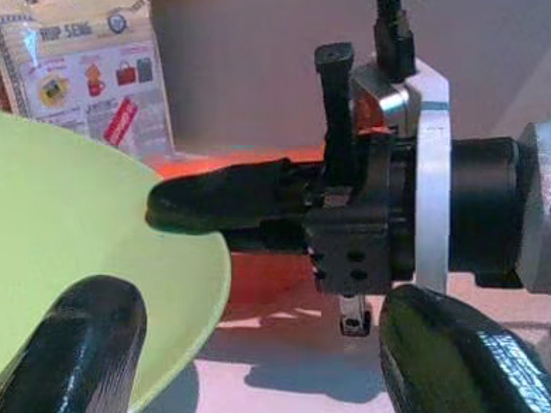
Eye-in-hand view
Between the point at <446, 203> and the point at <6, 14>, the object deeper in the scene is the point at <6, 14>.
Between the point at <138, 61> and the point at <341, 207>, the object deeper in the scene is the point at <138, 61>.
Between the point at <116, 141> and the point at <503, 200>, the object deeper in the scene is the point at <116, 141>.
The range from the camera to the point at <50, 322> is 76 mm.
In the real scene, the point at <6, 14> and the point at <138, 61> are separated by 112 mm, point to point.
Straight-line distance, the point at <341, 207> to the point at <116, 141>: 326 mm.
